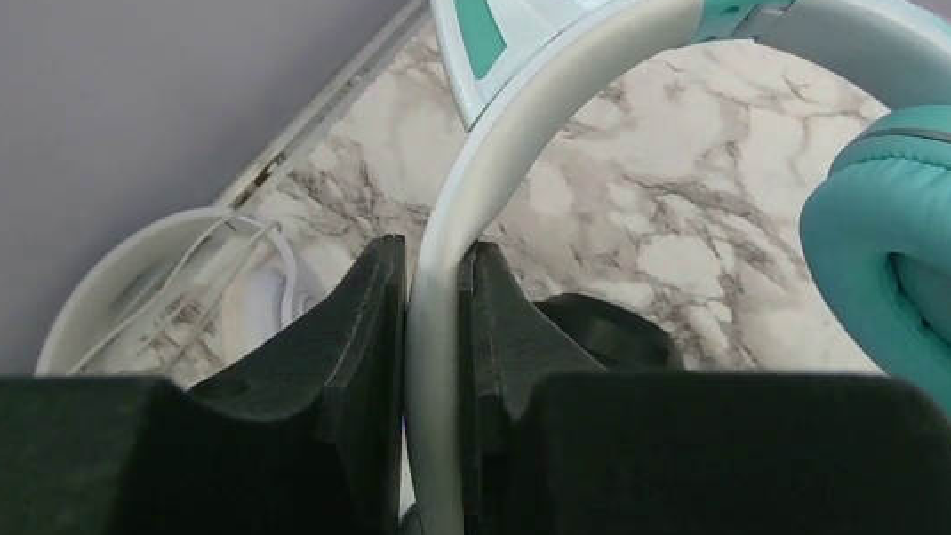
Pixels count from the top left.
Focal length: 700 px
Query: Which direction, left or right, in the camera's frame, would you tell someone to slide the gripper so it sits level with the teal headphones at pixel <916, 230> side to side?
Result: right
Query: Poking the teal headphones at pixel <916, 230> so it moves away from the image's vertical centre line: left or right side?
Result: left
